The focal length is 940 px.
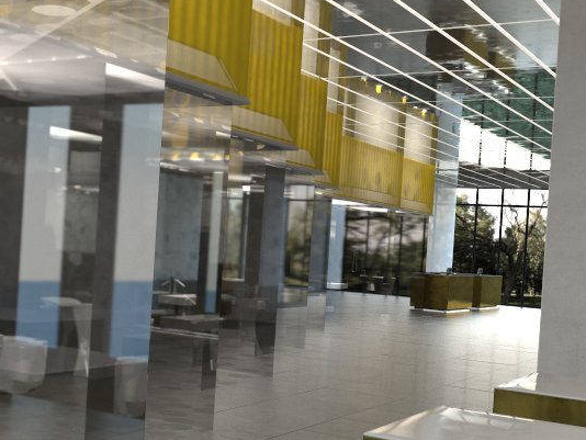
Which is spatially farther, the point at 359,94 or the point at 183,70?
the point at 359,94

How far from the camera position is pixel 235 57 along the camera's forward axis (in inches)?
432

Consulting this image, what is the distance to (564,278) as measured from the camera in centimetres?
1122

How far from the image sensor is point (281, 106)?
15.8m

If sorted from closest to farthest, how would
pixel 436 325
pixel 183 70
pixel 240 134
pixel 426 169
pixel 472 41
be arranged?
pixel 183 70, pixel 240 134, pixel 472 41, pixel 436 325, pixel 426 169

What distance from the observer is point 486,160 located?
123ft

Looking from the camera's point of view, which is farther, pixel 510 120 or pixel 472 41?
pixel 510 120

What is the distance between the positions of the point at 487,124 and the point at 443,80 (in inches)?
272

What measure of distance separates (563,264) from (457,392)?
5.71m

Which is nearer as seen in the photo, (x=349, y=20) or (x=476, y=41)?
(x=349, y=20)

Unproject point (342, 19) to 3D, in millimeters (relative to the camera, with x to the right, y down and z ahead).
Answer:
(739, -3195, 15637)

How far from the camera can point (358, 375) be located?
17.4 m

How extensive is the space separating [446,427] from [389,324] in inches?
987

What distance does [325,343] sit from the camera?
74.7 ft

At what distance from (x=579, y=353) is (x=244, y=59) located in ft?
16.0

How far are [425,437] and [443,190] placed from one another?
1763 inches

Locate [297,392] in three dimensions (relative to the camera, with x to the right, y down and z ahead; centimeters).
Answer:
(4, 264, 1472)

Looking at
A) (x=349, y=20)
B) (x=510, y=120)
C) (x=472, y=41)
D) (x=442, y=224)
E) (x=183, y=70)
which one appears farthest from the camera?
(x=442, y=224)

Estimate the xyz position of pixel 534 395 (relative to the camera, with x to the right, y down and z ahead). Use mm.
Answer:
(1890, 1433, 8244)

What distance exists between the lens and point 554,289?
11.3 m

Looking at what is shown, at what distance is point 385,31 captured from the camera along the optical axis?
54.0ft

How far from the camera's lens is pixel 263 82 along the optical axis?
15151mm

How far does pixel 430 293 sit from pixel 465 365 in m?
20.5
